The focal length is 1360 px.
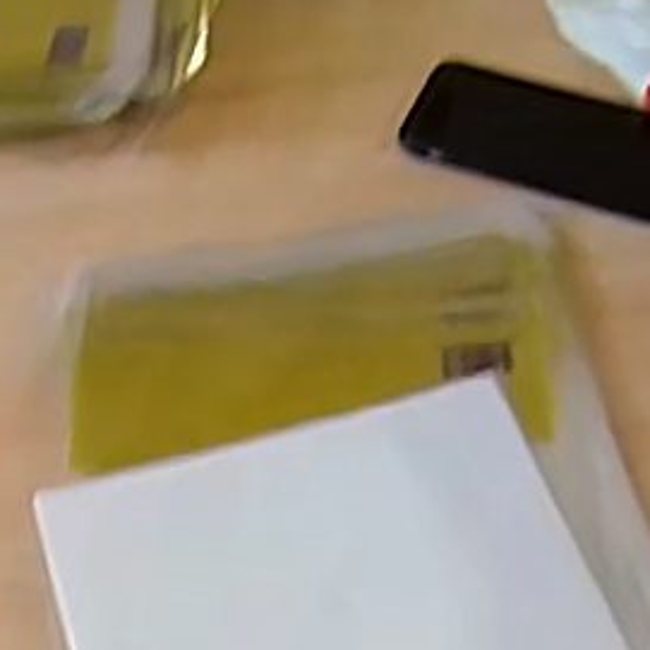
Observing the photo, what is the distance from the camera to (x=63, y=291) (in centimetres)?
67.4

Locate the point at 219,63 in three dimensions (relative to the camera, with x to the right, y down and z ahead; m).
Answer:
(-0.056, -0.139, 0.767)

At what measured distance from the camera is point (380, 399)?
61.2cm

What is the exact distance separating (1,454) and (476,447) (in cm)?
21.3

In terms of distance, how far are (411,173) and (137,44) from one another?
159 mm

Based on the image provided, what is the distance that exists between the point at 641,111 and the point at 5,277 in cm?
33.8

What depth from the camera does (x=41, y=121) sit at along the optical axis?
2.370 ft

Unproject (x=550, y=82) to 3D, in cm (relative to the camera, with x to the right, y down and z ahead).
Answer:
(12.1, -12.8, 74.3)

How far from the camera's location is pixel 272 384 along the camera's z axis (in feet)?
2.034

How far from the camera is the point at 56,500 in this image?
0.575 meters

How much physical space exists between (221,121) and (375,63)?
0.310 ft

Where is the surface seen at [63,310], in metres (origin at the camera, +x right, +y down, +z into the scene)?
(-0.124, -0.006, 0.668)

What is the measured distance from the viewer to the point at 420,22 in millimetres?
795

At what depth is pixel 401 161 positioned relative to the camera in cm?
71.8

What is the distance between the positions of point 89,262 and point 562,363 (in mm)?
235

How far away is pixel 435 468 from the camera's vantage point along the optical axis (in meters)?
0.579

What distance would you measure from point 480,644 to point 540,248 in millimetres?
211

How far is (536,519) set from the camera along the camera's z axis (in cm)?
56.3
